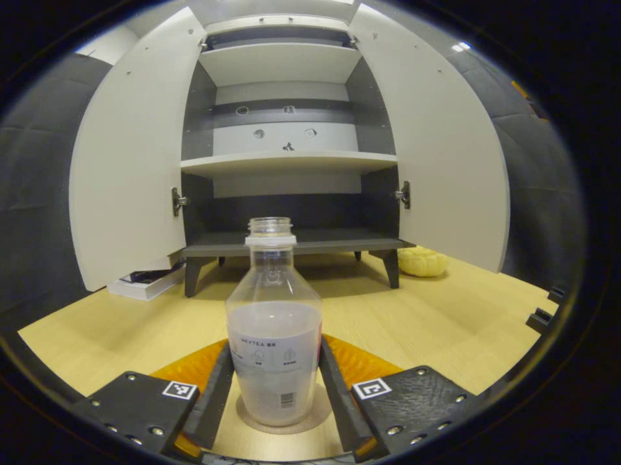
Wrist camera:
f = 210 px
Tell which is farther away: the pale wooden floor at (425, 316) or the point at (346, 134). The point at (346, 134)
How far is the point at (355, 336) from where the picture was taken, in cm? Roughly 28 centimetres
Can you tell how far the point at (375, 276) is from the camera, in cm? Roughly 51 centimetres
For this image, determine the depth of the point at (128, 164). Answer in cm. Roughly 20 centimetres
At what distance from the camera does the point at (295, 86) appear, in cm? Roughly 57 centimetres
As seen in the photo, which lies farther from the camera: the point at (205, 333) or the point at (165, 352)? The point at (205, 333)
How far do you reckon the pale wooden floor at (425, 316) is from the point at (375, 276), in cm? Roughly 21 centimetres
